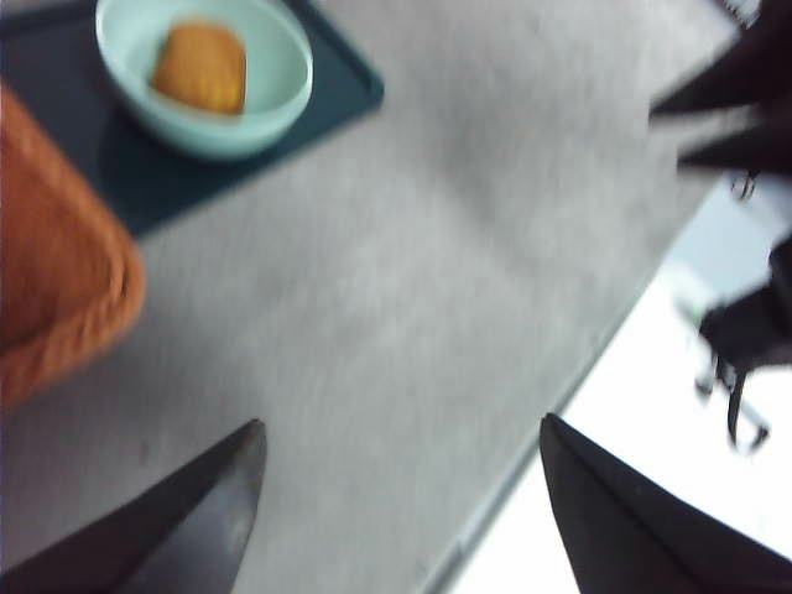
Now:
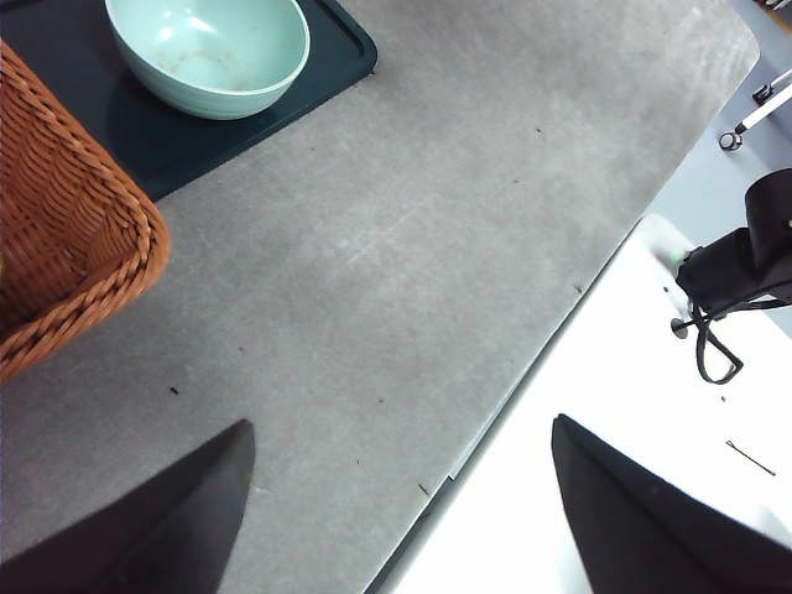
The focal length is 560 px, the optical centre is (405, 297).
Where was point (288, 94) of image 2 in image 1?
[291, 134]
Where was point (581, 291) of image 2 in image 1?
[597, 343]
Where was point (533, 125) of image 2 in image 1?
[546, 167]
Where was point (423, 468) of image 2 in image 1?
[423, 540]
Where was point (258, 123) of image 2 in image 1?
[256, 162]
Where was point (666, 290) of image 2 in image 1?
[689, 342]
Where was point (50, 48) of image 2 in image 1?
[40, 79]
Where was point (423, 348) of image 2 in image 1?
[426, 403]
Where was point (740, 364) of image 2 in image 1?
[767, 429]
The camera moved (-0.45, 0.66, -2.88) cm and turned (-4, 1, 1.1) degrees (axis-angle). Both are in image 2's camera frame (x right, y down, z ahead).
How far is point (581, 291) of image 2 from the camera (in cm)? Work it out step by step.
In image 1: (597, 343)
Lens distortion: small
Without the rotation = (597, 343) rotated by (4, -1, -1.1) degrees = (586, 300)
Shift in y = 300 - 291 = 9 px, too small to triangulate
Depth by eye ≈ 47.0 cm
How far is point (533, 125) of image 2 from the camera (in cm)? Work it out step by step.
In image 1: (546, 167)
Lens distortion: small
Without the rotation = (546, 167) rotated by (4, -1, -1.1) degrees = (535, 123)
Shift in x = 535 - 533 = 2 px, too small to triangulate
Depth by eye ≈ 52.7 cm
